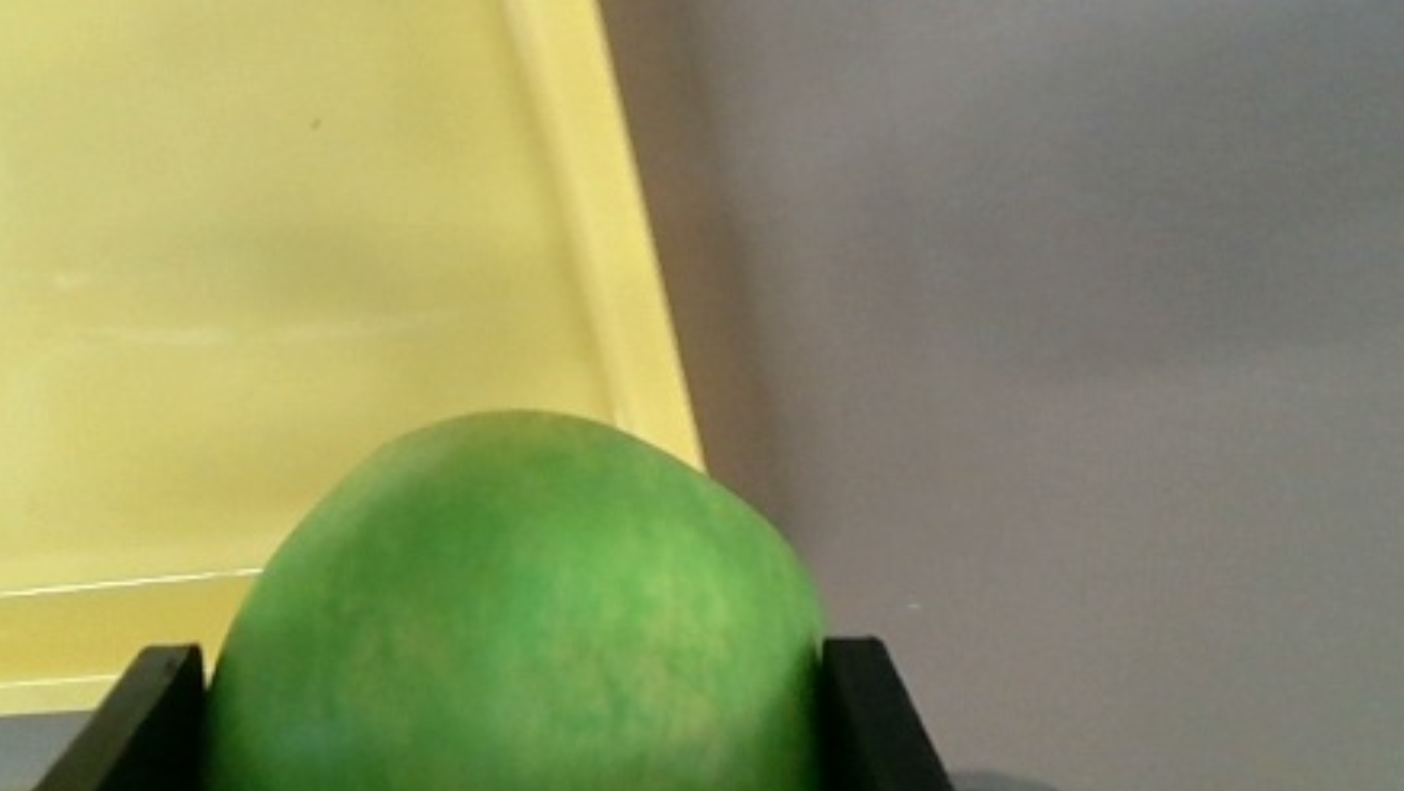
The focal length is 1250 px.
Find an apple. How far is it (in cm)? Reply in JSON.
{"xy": [512, 737], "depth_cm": 12.4}
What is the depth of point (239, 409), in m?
0.349
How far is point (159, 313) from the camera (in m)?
0.336
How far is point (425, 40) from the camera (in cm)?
29.0
